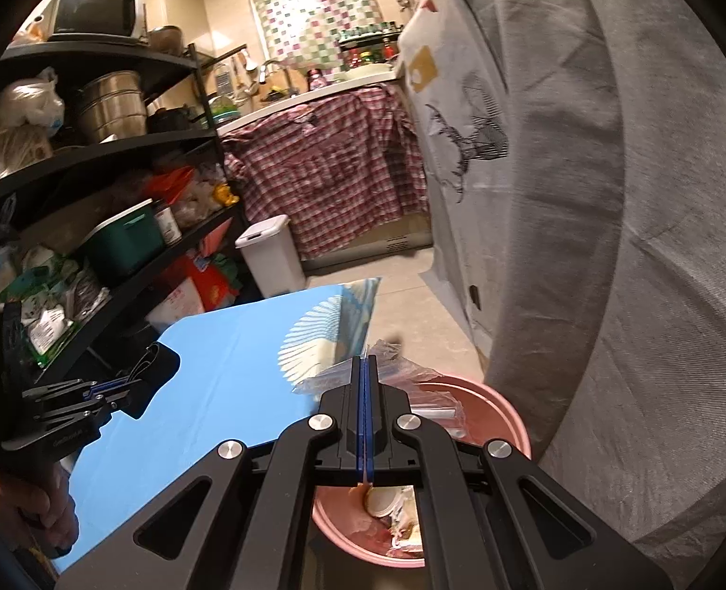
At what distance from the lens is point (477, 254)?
49.5 centimetres

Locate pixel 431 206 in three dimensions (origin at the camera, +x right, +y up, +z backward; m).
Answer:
(0.265, 0.344, -1.073)

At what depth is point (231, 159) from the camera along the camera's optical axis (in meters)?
1.074

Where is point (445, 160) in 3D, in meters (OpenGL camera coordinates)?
(0.145, 0.235, -0.456)

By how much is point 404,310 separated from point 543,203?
0.805 m

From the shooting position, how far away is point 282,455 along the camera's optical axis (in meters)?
0.065

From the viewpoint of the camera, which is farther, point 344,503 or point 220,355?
point 220,355

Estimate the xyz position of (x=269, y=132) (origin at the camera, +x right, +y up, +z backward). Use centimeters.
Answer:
(-39.8, 68.6, -104.5)

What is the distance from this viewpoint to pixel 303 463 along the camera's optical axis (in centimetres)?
6.2

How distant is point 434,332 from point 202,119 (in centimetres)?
132.1

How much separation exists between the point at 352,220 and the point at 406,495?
1.095m

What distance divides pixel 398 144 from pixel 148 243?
97.2 centimetres

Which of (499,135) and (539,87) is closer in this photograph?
(539,87)

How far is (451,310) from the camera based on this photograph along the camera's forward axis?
36.28 inches

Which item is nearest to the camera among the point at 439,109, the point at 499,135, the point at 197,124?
the point at 499,135

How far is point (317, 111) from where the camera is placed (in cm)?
101.0

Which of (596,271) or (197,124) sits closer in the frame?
(596,271)

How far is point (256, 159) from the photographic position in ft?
3.627

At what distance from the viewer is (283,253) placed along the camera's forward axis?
1.126m

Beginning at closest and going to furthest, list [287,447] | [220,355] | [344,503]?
[287,447], [344,503], [220,355]

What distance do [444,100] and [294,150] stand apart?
35.43 inches

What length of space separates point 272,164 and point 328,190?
277mm

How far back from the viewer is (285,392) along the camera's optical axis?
13.96 inches
